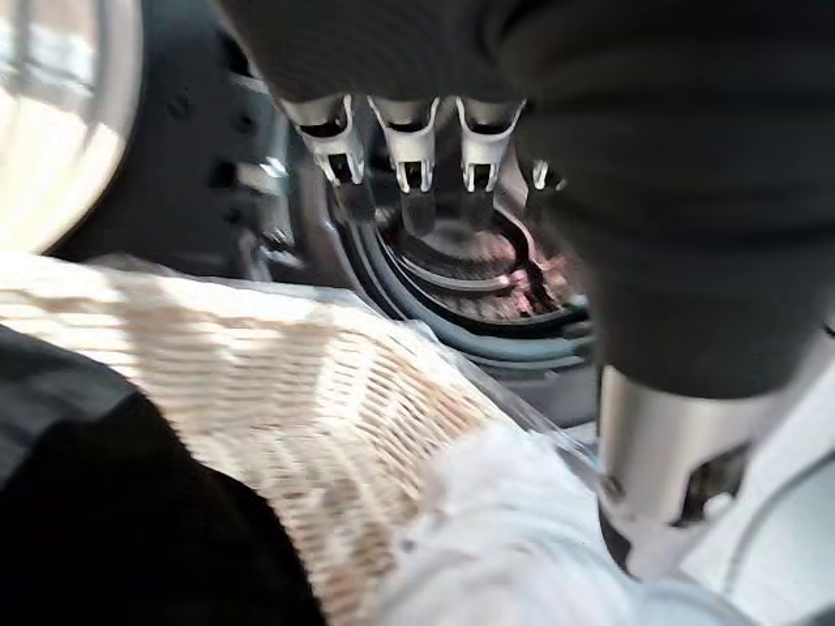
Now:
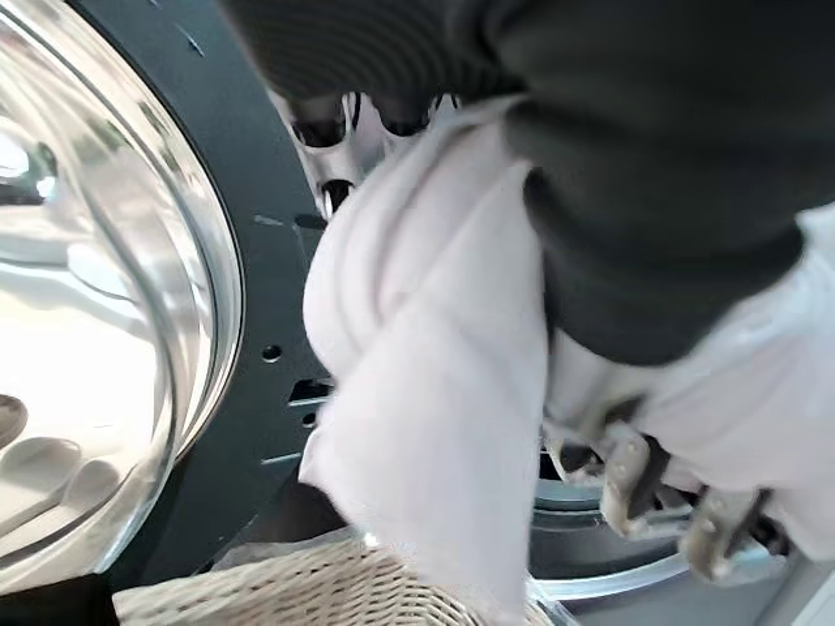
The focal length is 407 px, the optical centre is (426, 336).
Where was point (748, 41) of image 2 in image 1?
on the gripper
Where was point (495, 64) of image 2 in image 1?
on the gripper
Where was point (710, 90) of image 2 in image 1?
on the gripper
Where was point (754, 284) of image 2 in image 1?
on the gripper
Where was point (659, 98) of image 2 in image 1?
on the gripper
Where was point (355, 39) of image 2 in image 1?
on the gripper
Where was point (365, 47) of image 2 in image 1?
on the gripper
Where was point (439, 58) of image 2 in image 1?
on the gripper
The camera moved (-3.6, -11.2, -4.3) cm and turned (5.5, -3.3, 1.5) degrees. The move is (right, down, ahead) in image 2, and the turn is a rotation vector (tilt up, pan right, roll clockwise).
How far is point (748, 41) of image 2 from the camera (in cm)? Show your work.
Match in image 1: it moves with the camera, so can't triangulate
Depth by eye ≈ 3.8 cm
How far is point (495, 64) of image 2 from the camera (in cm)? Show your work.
Match in image 1: it moves with the camera, so can't triangulate
Depth by eye ≈ 5.9 cm
